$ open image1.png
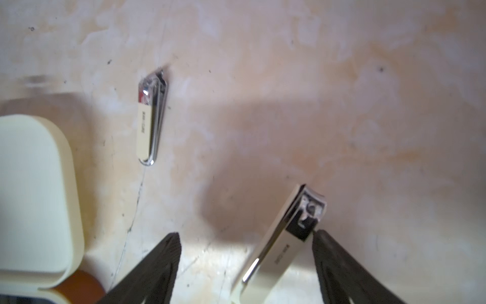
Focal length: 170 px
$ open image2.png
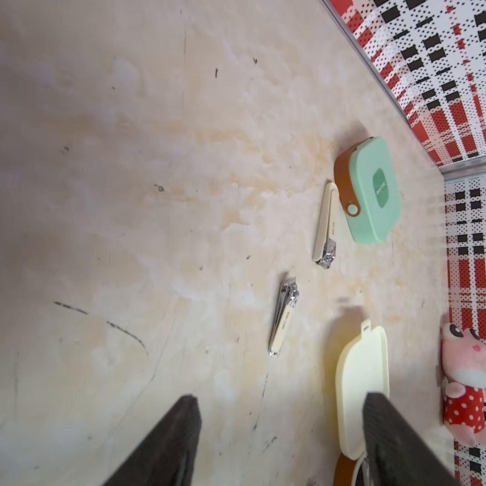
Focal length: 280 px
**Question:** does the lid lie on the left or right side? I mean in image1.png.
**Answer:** left

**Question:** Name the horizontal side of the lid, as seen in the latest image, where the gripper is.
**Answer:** left

